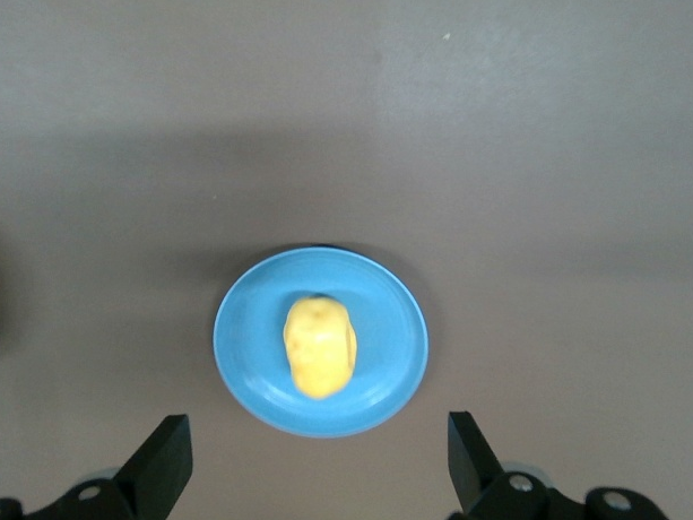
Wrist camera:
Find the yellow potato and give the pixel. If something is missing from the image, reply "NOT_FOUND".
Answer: (319, 346)
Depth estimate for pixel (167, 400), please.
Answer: 47.2 cm
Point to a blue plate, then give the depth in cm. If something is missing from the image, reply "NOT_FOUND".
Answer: (251, 361), 43.8 cm
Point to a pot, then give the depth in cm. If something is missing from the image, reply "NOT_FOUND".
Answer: NOT_FOUND
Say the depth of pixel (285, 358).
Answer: 43.8 cm
